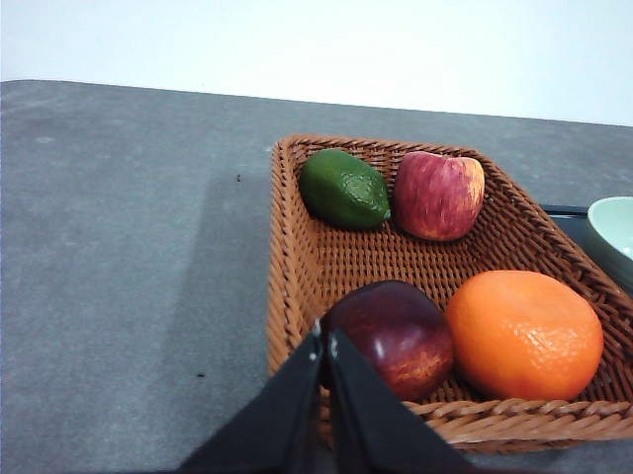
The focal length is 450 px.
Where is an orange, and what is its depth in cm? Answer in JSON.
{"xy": [526, 333], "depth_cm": 21.2}
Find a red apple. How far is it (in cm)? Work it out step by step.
Pixel: (438, 190)
Opposite edges: (393, 191), (482, 203)
Span in the image = √((482 - 393)² + (203 - 191)²) = 90 px
Physical span ≈ 6.8 cm
Depth = focal length × physical span / span in the image = 450 × 6.8 / 90 = 34.0 cm
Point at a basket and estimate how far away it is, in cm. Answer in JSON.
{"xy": [319, 262], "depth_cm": 33.4}
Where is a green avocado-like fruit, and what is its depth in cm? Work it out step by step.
Pixel: (343, 192)
Opposite edges: (302, 170), (389, 213)
Span in the image = √((389 - 302)² + (213 - 170)²) = 97 px
Physical span ≈ 8.0 cm
Depth = focal length × physical span / span in the image = 450 × 8.0 / 97 = 37.1 cm
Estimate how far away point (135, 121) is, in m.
0.551
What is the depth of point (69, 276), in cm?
30.7
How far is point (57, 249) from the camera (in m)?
0.329
